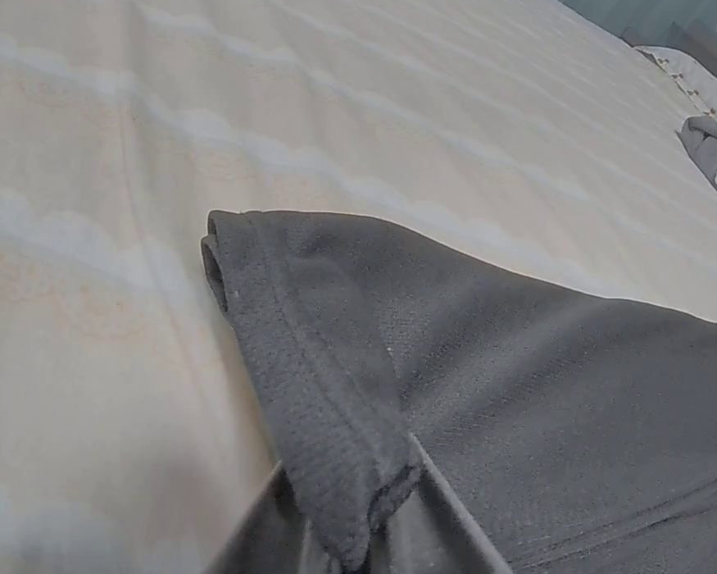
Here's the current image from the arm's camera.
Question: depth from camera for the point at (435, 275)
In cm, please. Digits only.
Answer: 14.9

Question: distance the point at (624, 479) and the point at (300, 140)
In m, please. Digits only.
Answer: 0.196

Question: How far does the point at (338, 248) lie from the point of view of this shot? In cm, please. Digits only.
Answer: 13.4

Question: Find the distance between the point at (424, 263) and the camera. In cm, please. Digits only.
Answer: 14.9

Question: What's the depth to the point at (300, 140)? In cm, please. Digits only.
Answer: 17.8

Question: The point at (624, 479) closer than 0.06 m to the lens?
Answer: Nope.

